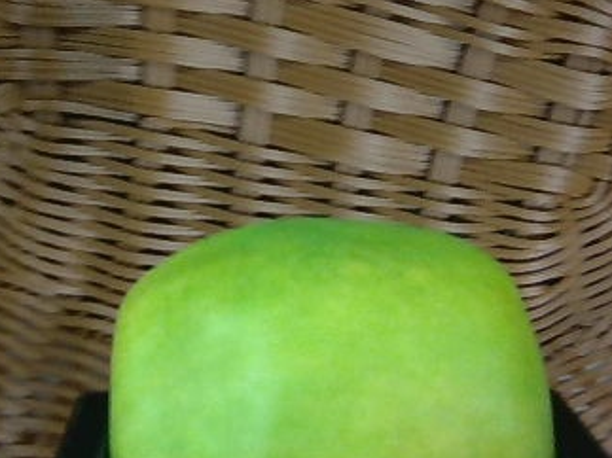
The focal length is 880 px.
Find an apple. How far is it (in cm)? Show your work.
Pixel: (330, 398)
Edges: (110, 392), (548, 392)
Size in pixels = 548 - 110 = 438 px
Actual size ≈ 7.0 cm
Depth = focal length × actual size / size in pixels = 880 × 7.0 / 438 = 14.1 cm
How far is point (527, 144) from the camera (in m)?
0.28
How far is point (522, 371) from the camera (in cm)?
13.8
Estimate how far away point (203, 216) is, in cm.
26.8
